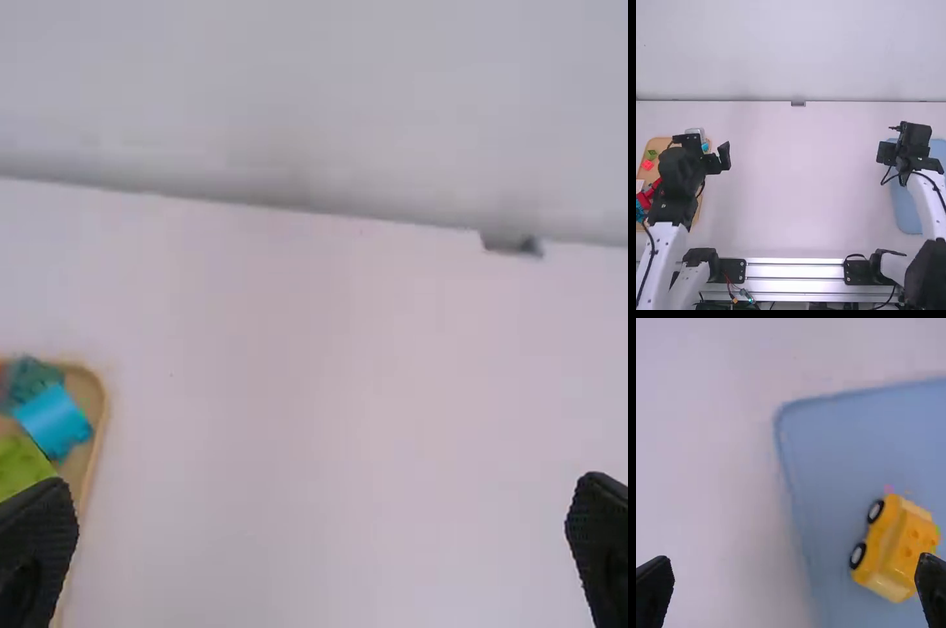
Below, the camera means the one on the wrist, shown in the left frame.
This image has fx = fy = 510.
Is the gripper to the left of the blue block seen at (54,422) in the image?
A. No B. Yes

A. No

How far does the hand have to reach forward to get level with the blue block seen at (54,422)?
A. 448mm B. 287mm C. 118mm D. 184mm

D. 184mm

